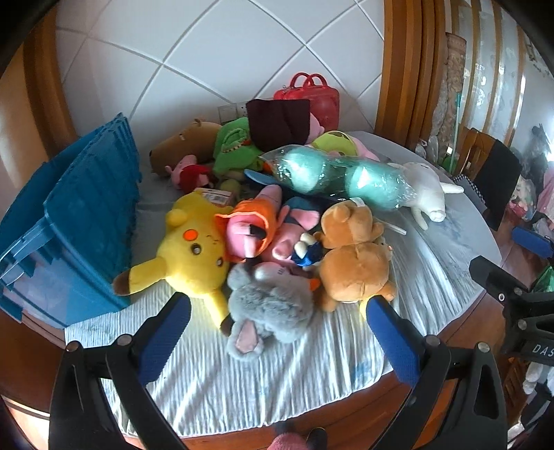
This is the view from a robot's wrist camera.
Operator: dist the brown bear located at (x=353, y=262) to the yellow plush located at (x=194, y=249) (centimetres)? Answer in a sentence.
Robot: The brown bear located at (x=353, y=262) and the yellow plush located at (x=194, y=249) are 26.2 centimetres apart.
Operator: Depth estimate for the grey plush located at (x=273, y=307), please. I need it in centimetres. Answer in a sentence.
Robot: From the viewpoint of this photo, the grey plush located at (x=273, y=307) is 31.2 centimetres away.
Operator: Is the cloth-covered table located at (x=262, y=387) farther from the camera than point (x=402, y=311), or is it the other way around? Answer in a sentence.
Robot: Between the cloth-covered table located at (x=262, y=387) and point (x=402, y=311), the object deeper in the scene is point (x=402, y=311).
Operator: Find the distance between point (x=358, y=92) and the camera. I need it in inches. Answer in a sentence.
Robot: In camera coordinates, point (x=358, y=92) has a depth of 35.5 inches.
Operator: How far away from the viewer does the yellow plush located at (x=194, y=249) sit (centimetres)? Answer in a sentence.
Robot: The camera sees the yellow plush located at (x=194, y=249) at a depth of 33.6 centimetres.
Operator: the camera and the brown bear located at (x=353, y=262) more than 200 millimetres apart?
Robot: Yes.
